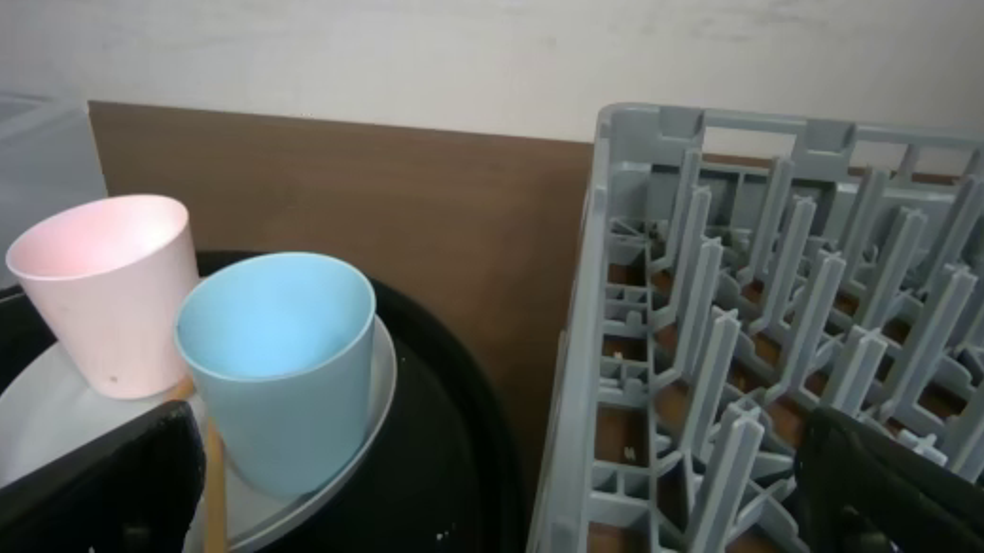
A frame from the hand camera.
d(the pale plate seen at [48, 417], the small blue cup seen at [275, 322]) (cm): 12.9
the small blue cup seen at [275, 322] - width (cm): 6.4
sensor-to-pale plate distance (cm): 29.5
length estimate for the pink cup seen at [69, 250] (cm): 10.1
